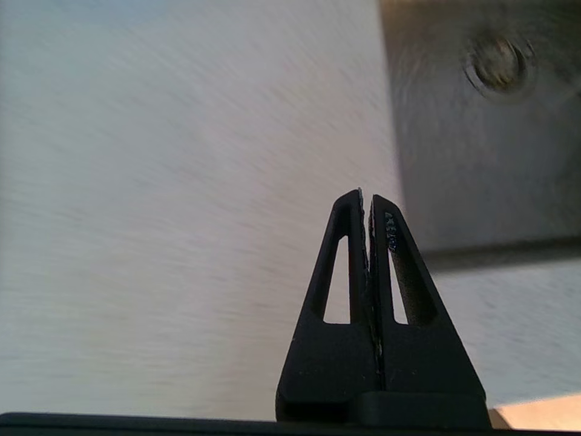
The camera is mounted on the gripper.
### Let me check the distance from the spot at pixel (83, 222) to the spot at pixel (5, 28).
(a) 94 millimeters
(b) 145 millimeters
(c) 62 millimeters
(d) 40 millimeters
(b)

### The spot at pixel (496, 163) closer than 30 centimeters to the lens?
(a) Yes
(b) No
(b)

